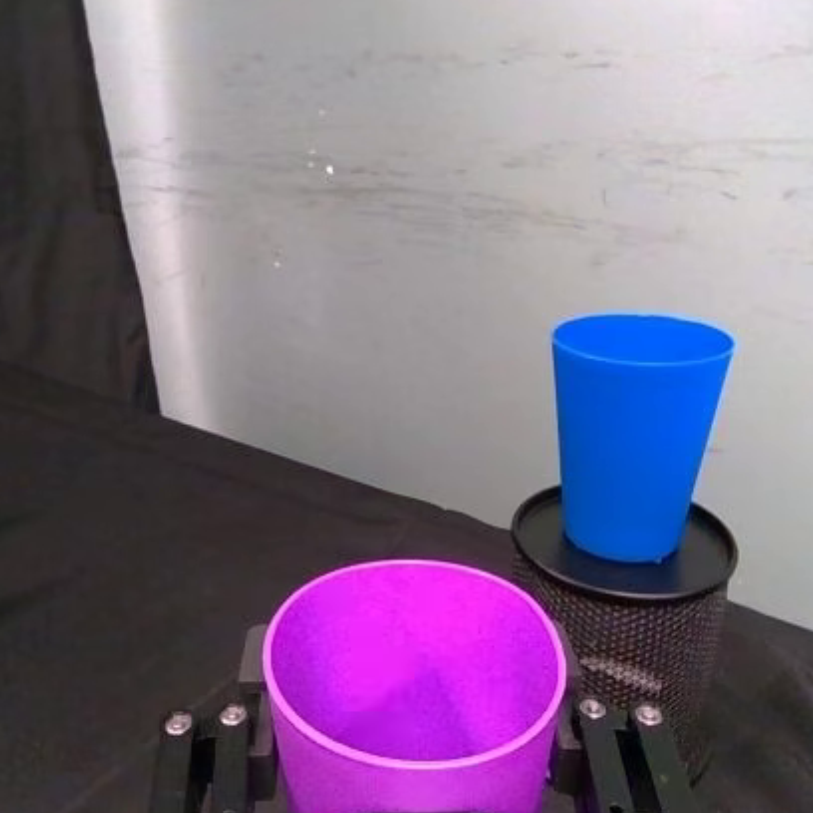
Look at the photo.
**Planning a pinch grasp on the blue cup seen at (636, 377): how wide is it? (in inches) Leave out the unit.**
2.0

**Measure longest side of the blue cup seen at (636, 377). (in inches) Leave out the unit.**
3.7

